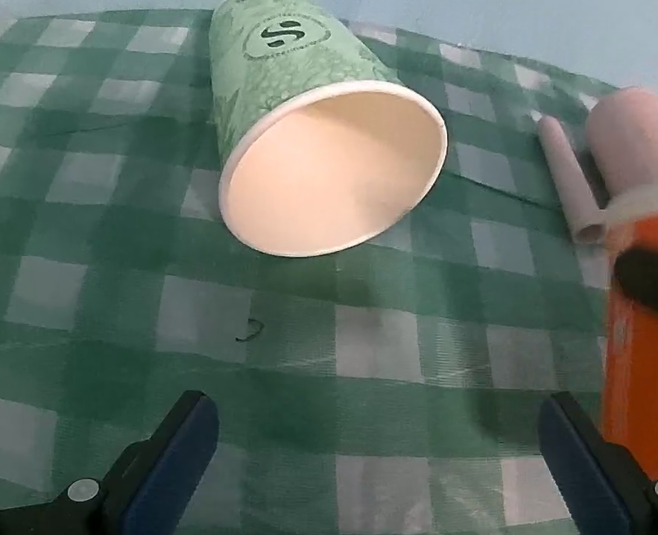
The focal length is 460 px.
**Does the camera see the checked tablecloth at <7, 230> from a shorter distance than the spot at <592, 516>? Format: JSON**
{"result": false}

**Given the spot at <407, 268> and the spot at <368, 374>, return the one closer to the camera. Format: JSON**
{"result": "spot at <368, 374>"}

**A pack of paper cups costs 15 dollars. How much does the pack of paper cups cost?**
The pack costs 15 dollars.

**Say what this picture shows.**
It shows a green paper cup on its side on a checked cloth, seen from above an open gripper, with pink and orange objects at the right edge.

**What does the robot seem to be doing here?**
The open gripper seems to be approaching a paper cup lying on its side, perhaps to pick it up.

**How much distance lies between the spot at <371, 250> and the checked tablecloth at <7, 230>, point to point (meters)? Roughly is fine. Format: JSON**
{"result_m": 0.17}

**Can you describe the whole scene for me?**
A green patterned paper cup lies on its side on a green and white checked cloth, with its open end facing the camera. The two dark jaws of a gripper reach in from the bottom corners. At the right edge there are some pale pink rounded objects and a bright orange object with a dark part.

